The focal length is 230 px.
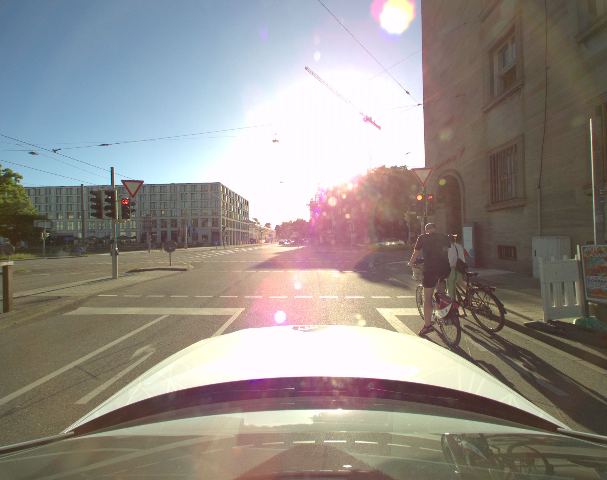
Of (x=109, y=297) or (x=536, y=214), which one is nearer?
(x=109, y=297)

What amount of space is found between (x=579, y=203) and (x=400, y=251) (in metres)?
17.7

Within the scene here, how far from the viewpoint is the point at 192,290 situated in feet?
23.1

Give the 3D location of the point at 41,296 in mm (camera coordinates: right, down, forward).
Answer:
(-7397, 1586, 6317)

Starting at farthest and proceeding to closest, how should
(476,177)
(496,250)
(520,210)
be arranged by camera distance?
(476,177) → (496,250) → (520,210)

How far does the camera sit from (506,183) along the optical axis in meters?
8.42

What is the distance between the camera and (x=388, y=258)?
1749cm

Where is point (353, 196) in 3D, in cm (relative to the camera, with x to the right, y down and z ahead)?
(878, -802, 4372)

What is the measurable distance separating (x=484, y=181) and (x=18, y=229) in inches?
2459

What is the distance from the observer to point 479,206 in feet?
32.6

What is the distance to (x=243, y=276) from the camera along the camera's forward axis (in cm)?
964

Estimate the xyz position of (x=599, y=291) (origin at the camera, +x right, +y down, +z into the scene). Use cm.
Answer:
(448, 81, 349)

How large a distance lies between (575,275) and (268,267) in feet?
37.8

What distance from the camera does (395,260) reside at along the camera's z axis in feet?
53.7

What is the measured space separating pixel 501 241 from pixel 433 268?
301 inches

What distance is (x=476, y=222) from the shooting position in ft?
31.9

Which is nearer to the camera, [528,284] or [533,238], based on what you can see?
[528,284]

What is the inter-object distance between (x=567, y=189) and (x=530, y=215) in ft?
4.18

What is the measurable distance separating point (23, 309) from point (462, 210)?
15254 millimetres

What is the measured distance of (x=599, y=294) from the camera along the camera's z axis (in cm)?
348

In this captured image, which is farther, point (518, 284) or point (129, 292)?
point (129, 292)

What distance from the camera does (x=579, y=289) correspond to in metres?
3.63

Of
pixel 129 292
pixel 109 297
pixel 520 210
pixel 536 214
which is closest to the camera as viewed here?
pixel 109 297
